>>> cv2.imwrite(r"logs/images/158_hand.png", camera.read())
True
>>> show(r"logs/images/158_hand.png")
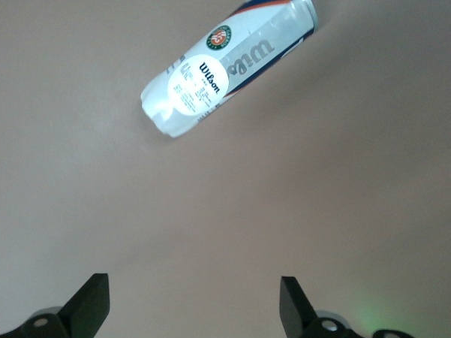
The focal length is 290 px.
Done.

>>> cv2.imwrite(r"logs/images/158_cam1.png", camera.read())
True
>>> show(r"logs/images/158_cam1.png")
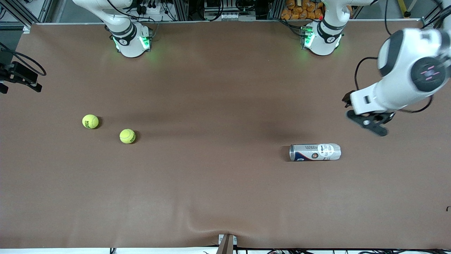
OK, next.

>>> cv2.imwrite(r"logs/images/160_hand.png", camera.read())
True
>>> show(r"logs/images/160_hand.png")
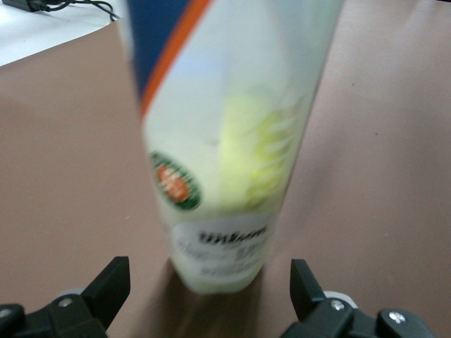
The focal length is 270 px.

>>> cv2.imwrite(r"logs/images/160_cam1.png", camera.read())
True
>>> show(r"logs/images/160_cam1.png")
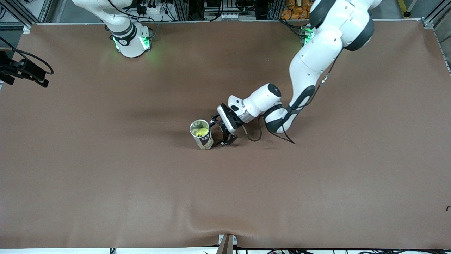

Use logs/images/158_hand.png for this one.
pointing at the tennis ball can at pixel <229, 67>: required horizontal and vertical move right: 2.8 cm and up: 17.4 cm
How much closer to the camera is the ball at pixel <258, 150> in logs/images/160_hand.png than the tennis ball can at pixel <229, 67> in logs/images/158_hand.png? 21.1 cm
